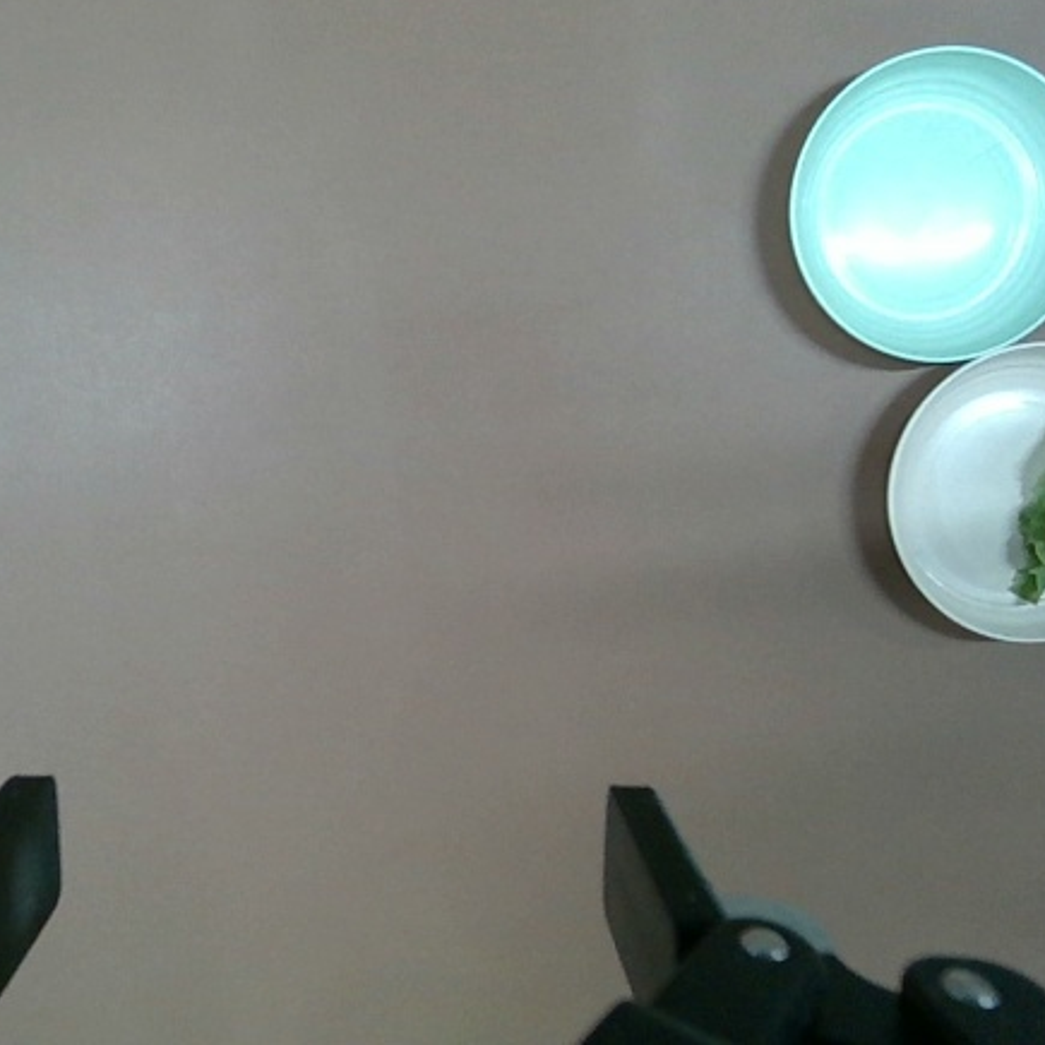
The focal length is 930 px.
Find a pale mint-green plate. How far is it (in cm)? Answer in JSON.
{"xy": [947, 174], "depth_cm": 60.6}
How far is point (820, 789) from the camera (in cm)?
64.7
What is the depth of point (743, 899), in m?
0.65
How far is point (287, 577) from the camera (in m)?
0.64
